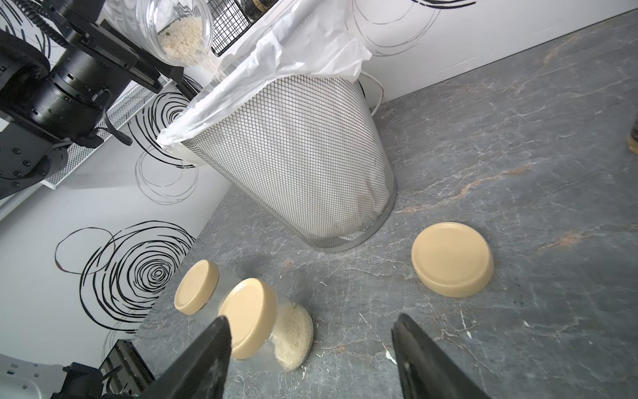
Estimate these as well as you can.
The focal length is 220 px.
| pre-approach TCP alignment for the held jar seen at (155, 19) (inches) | 6.7 to the left / 5.6 up |
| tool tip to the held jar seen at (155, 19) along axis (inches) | 8.9 |
